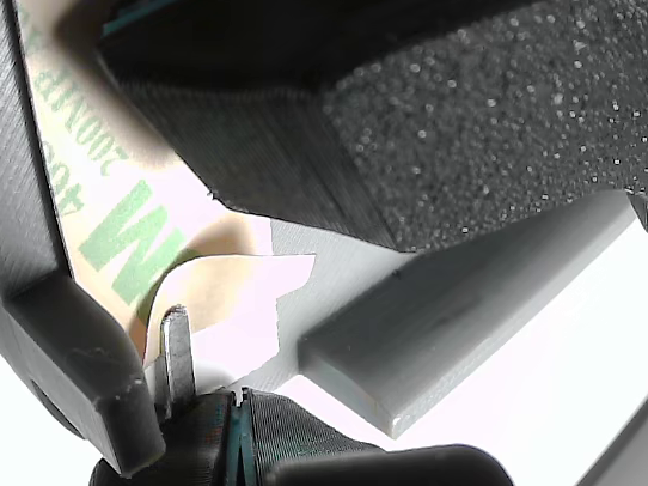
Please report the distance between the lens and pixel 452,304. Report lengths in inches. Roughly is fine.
6 in.
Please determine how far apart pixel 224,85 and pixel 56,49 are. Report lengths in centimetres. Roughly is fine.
2 cm.
